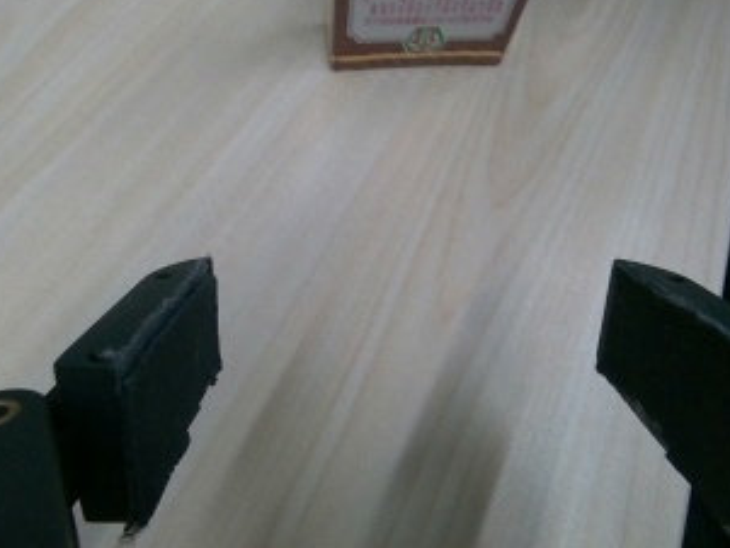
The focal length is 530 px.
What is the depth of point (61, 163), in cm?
15.1
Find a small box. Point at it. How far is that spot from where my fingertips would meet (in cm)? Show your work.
Where the fingertips would meet: pixel (408, 292), depth: about 11.4 cm
Small box: pixel (418, 15), depth: about 16.4 cm
Ahead = object depth - fingertip depth = 16.4 - 11.4 = 5.0 cm
Right of the fingertips: about 0.7 cm
Down from the fingertips: about -8.3 cm
Straight-line distance = sqrt(ahead^2 + right^2 + down^2) = sqrt(5.0^2 + 0.7^2 + (-8.3)^2) = 9.7 cm
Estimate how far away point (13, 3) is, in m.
0.176
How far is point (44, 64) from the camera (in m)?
0.166
